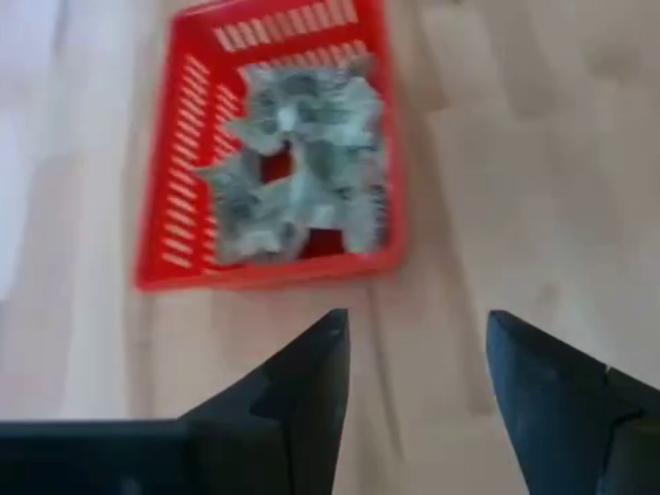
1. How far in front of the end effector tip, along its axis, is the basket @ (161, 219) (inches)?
Approx. 3.6 in
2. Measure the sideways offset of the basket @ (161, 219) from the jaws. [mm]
Left: 107 mm
